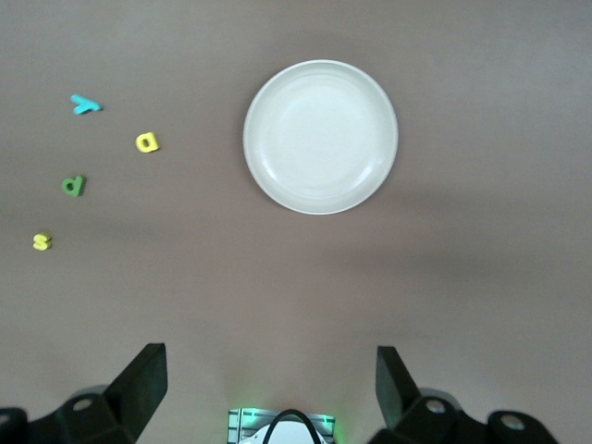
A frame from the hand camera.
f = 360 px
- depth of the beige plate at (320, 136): 48.1 cm
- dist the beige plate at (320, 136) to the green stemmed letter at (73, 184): 35.6 cm
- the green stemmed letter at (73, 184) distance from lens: 50.6 cm
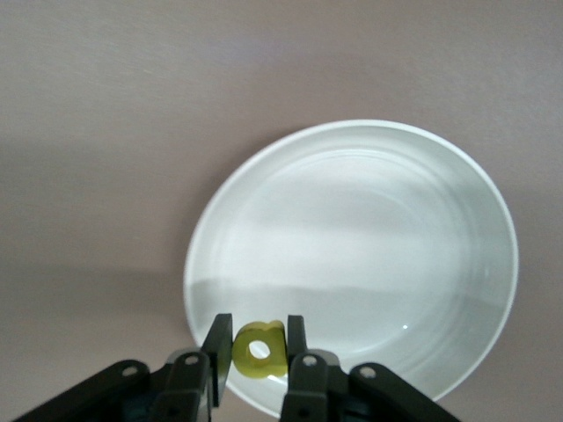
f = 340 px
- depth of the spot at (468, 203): 20.3 cm
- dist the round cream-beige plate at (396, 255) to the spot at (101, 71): 20.5 cm
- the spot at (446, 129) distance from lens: 20.6 cm
